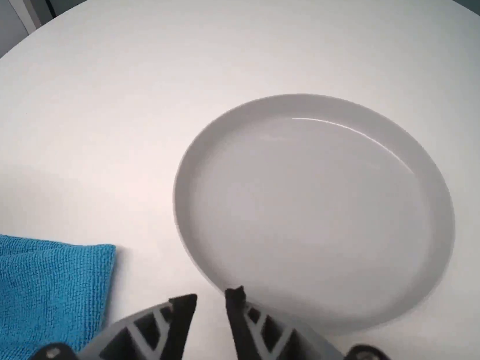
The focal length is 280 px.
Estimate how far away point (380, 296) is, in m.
0.162
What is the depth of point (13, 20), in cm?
68.7
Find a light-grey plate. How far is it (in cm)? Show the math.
Position in the image: (312, 208)
Edge pixels: (176, 175), (453, 245)
Apparent size = √((453 - 176)² + (245 - 175)²) = 286 px
Physical size ≈ 18.6 cm
Depth = focal length · physical size / apparent size = 280 · 18.6 / 286 = 18.2 cm
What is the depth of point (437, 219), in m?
0.171
